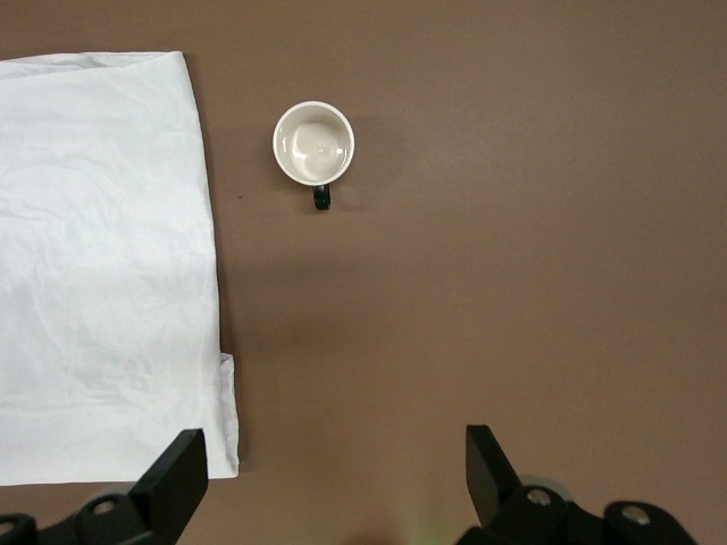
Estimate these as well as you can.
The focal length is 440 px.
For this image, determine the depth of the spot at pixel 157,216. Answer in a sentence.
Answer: I'd say 60.1 centimeters.
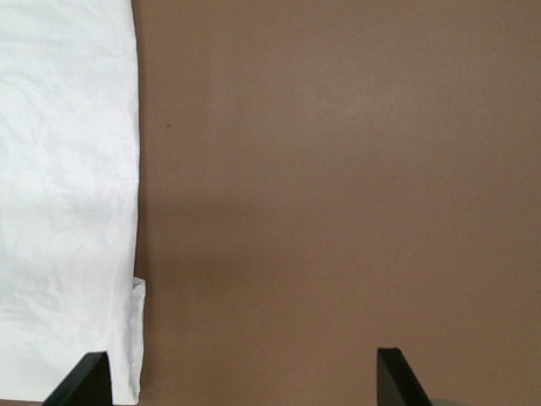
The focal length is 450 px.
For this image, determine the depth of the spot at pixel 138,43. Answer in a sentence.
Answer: I'd say 62.1 centimeters.
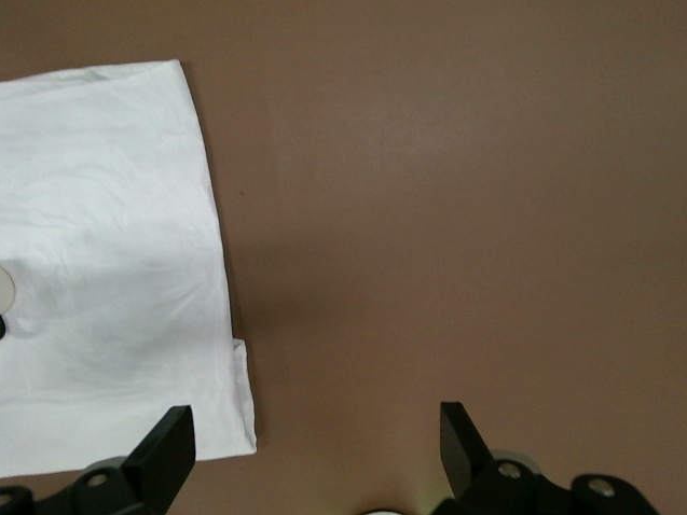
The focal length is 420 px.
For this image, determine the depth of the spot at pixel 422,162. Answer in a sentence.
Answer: I'd say 60.1 centimeters.
